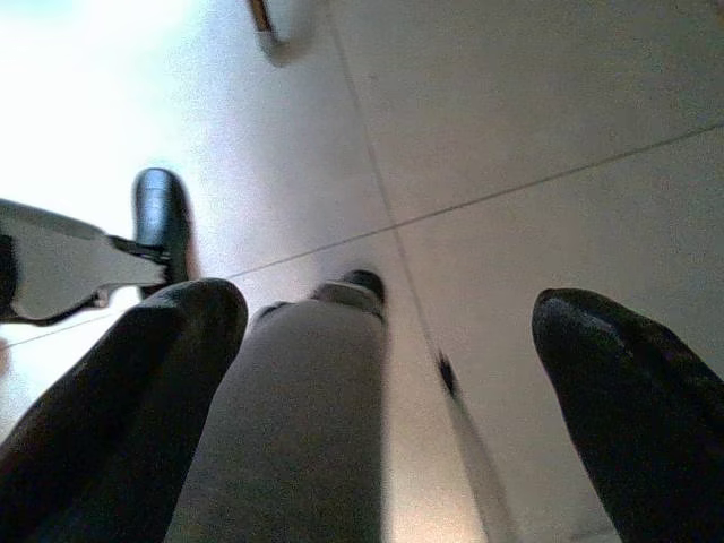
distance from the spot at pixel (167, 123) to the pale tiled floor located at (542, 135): 47.3 cm
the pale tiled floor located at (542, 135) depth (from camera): 56.7 cm
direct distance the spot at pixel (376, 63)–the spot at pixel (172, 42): 25.7 cm
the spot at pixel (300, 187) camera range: 58.6 cm
